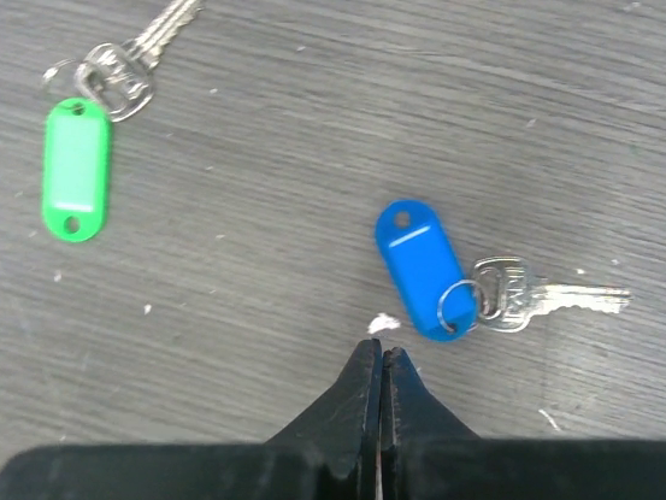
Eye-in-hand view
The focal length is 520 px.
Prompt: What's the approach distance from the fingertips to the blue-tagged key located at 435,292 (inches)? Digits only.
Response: 1.1

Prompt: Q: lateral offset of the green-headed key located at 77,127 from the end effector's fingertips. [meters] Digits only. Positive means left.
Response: +0.104

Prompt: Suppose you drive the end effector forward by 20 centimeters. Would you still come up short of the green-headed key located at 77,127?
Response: nope

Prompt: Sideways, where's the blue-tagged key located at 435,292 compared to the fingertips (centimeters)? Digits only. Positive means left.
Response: -1.7

